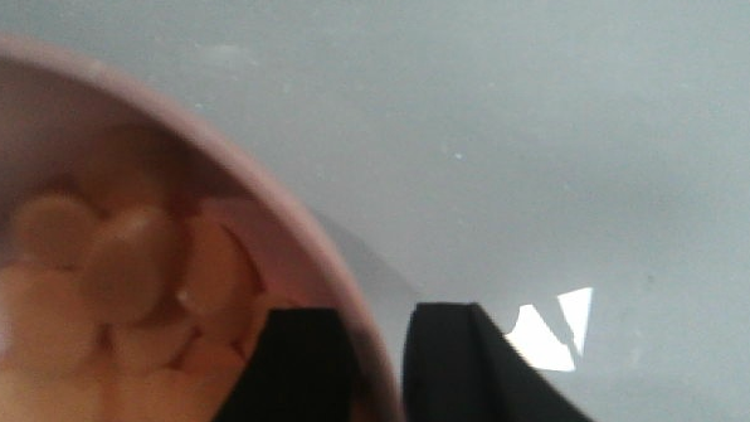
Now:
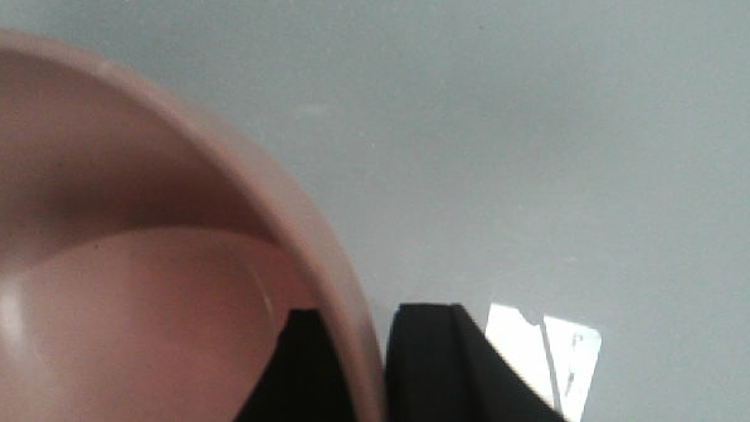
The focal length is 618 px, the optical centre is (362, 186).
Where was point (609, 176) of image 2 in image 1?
[665, 15]
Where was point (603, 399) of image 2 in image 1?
[672, 356]
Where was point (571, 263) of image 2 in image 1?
[613, 160]
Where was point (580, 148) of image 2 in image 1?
out of view
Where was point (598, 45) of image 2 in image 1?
out of view
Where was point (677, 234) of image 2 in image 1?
out of view
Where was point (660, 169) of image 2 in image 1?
out of view
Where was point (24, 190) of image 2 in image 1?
out of view
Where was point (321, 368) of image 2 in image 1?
on the gripper
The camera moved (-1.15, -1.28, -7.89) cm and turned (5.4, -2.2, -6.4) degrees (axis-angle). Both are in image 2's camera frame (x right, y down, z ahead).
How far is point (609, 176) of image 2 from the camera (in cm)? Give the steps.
Same point in image 1: (665, 15)
Lens distortion: small
Without the rotation = (665, 15) rotated by (-5.4, 2.2, 6.4) degrees = (703, 109)
Parallax in x = 703 − 609 = 94 px
Pixels from centre = 703 − 362 = 341 px
Depth = (focal length × move right − pixels from centre × move ahead) ÷ parallax = (618 × (-1.15) − 341 × (-7.89)) ÷ 94 = (-710.7 − (-2690.49)) ÷ 94 = 1979.79 ÷ 94 = 21.1 cm
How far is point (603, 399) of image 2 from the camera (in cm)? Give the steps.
Same point in image 1: (672, 356)
Lens distortion: small
Without the rotation = (672, 356) rotated by (-5.4, 2.2, 6.4) degrees = (688, 462)
Parallax in x = 688 − 603 = 85 px
Pixels from centre = 688 − 362 = 326 px
Depth = (focal length × move right − pixels from centre × move ahead) ÷ parallax = (618 × (-1.15) − 326 × (-7.89)) ÷ 85 = (-710.7 − (-2572.14)) ÷ 85 = 1861.44 ÷ 85 = 21.9 cm
